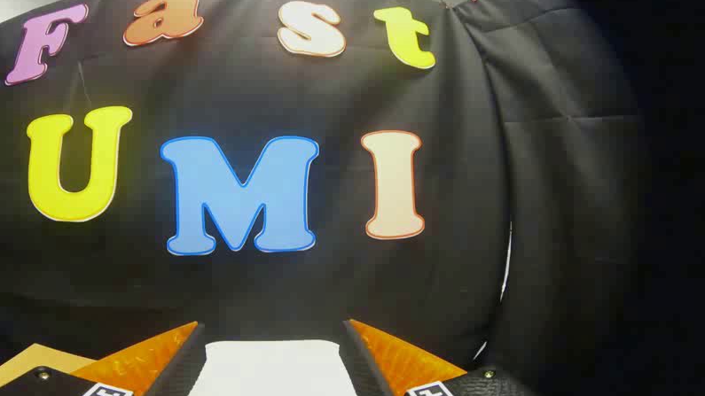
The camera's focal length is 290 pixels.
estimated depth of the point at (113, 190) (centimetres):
44.3
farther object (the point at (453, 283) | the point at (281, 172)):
point at (453, 283)
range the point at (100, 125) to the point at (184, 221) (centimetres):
32.7
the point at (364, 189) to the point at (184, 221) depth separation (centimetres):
15.6
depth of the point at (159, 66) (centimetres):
47.4
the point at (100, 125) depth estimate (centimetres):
42.2
